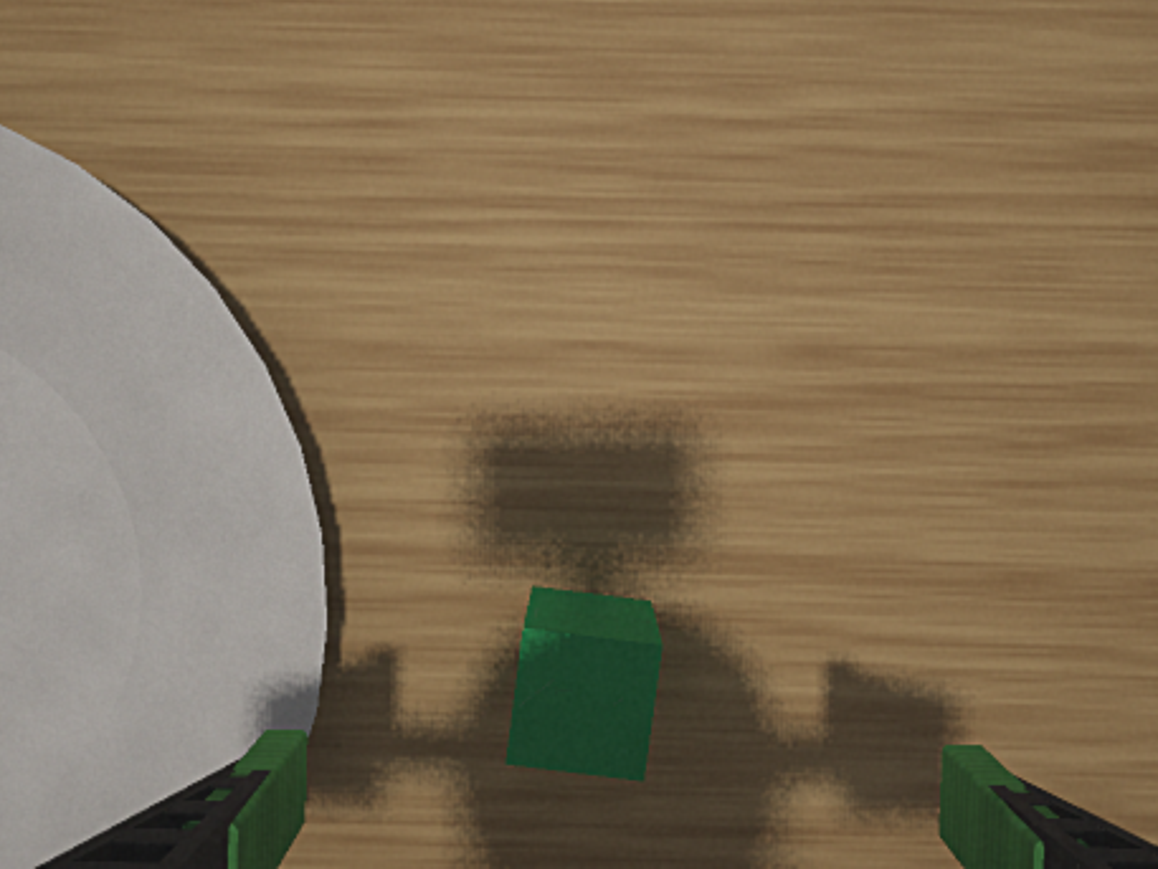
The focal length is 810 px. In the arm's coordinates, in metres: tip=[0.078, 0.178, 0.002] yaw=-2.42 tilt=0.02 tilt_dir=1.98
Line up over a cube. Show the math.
Cube: at (586, 685)
Going straight down, the gripper lands at: (614, 666)
Offset right in the picture: about -0.006 m
Offset up in the picture: about -0.005 m
Picture right, in the arm's axes = (cos(yaw), sin(yaw)) = (cos(-2.42), sin(-2.42)) = (-0.751, -0.661)
Picture up, in the arm's axes = (-sin(yaw), cos(yaw)) = (0.661, -0.751)
Move = offset right * picture right + offset up * picture up = -0.006 * (-0.751, -0.661) + (-0.005) * (0.661, -0.751) = (0.001, 0.008) m
Goal = tip + move = (0.078, 0.178) + (0.001, 0.008) = (0.079, 0.186) m
Length of the move = sqrt(0.001^2 + 0.008^2) = 0.008 m
Lined up before moving (within 0.02 m)? 0.008 < 0.02, so yes
